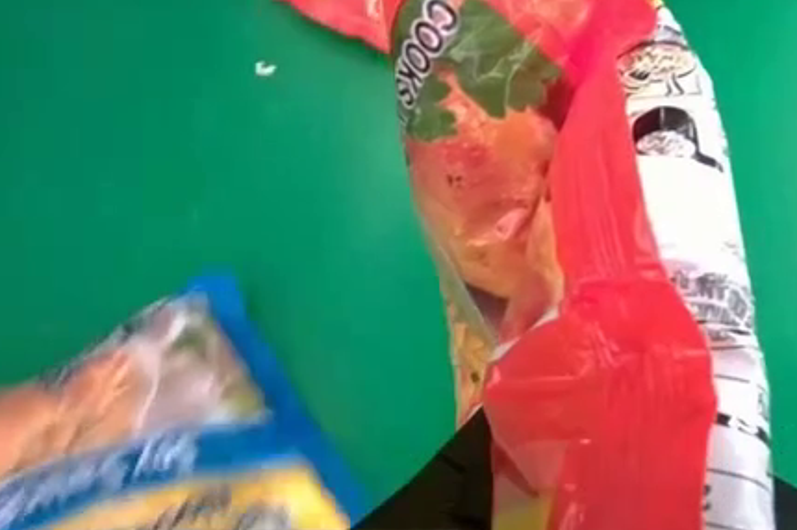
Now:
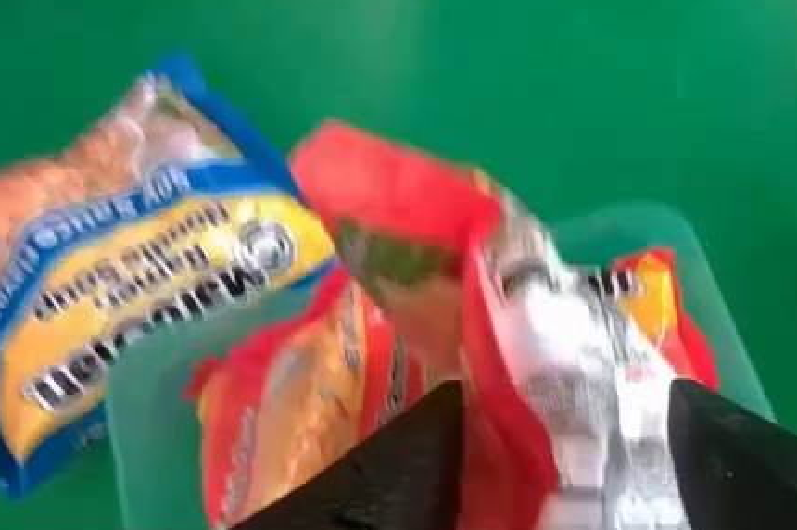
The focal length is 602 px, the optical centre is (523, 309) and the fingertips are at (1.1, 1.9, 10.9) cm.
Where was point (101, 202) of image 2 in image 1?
[83, 465]
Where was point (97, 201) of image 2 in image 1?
[79, 461]
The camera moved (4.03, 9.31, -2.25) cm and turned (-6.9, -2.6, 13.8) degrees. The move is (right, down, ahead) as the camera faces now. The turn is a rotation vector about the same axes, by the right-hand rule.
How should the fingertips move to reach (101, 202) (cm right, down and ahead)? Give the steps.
Same point in image 1: (83, 465)
Lens distortion: small
Corrected for the turn = (83, 465) rotated by (6.9, 2.6, -13.8) degrees = (174, 477)
Disparity in y = 477 − 202 = 275 px
Pixels from centre = 477 − 309 = 168 px
Depth = (focal length × move down − pixels from centre × move ahead) ÷ disparity = (602 × 9.31 − 168 × (-2.25)) ÷ 275 = (5604.62 − (-378)) ÷ 275 = 5982.62 ÷ 275 = 21.8 cm
Right of the camera ≈ -15.5 cm
Down from the camera ≈ -3.9 cm
Offset = (right, down, depth) − fingertips = (-15.5, -3.9, 21.8) − (1.1, 1.9, 10.9) = (-16.6, -5.8, 10.9) cm
Between the fingers? no
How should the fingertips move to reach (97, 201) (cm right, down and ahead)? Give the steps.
Same point in image 1: (79, 461)
Lens distortion: small
Corrected for the turn = (79, 461) rotated by (6.9, 2.6, -13.8) degrees = (170, 474)
Disparity in y = 474 − 201 = 273 px
Pixels from centre = 474 − 309 = 165 px
Depth = (focal length × move down − pixels from centre × move ahead) ÷ disparity = (602 × 9.31 − 165 × (-2.25)) ÷ 273 = (5604.62 − (-371.25)) ÷ 273 = 5975.87 ÷ 273 = 21.9 cm
Right of the camera ≈ -15.7 cm
Down from the camera ≈ -4.0 cm
Offset = (right, down, depth) − fingertips = (-15.7, -4.0, 21.9) − (1.1, 1.9, 10.9) = (-16.8, -5.9, 11.0) cm
Between the fingers? no
